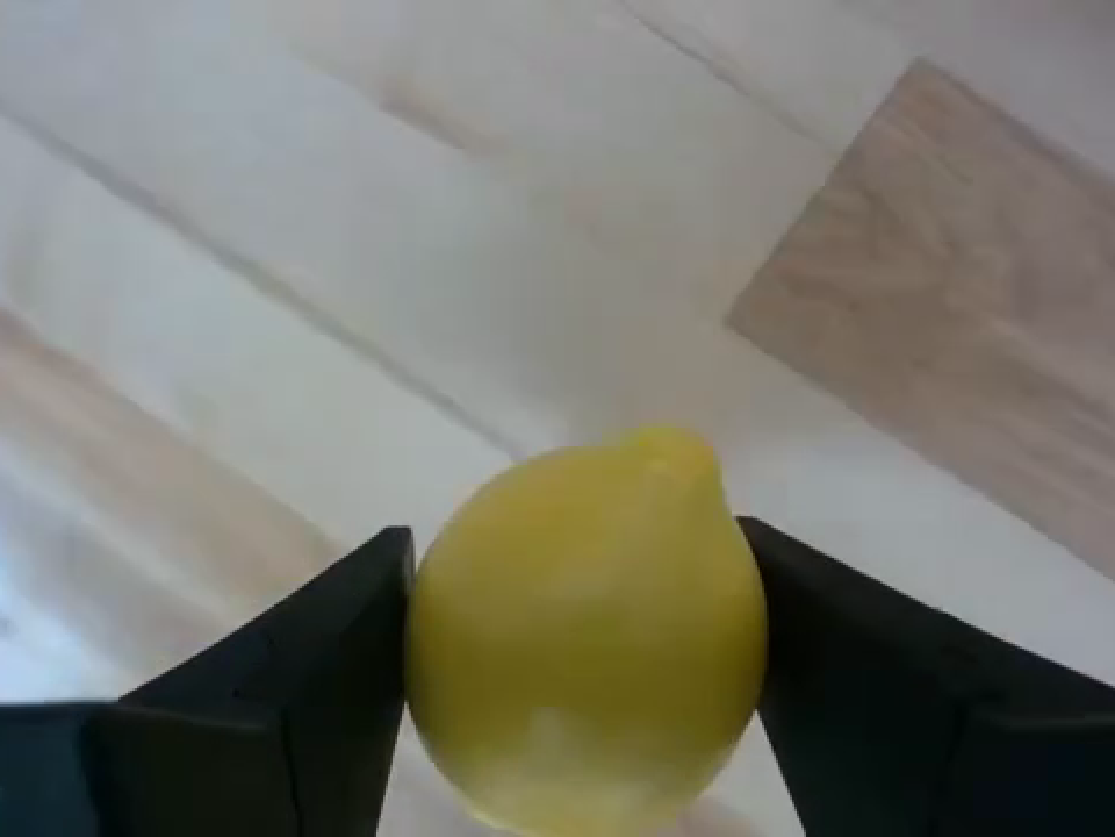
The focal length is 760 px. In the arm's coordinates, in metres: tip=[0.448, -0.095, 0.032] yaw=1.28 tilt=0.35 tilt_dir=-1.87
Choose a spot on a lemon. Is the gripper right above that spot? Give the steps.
Lemon: at (584, 628)
Where the gripper would land: (567, 556)
Error right in the picture ~ 0.009 m
Error up in the picture ~ 0.009 m (measured in the arm's xy plane; from this camera angle, the point appears below the landing spot)
Picture right, in the arm's axes = (cos(yaw), sin(yaw)) = (cos(1.28), sin(1.28)) = (0.287, 0.958)
Picture up, in the arm's axes = (-sin(yaw), cos(yaw)) = (-0.958, 0.287)
Move = error right * picture right + error up * picture up = 0.009 * (0.287, 0.958) + 0.009 * (-0.958, 0.287) = (-0.006, 0.011) m
New position = tip + move = (0.448, -0.095) + (-0.006, 0.011) = (0.442, -0.084) m
Distance to move = sqrt((-0.006)**2 + 0.011**2) = 0.013 m
Lined up (within 0.02 m)? 0.013 < 0.02, so yes
